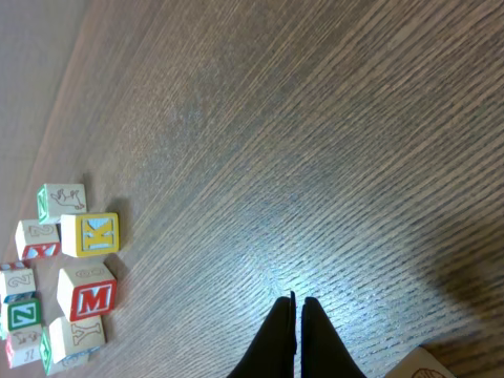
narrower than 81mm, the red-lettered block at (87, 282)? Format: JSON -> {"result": true}
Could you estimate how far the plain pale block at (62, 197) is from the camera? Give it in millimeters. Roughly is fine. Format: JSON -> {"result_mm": 287}
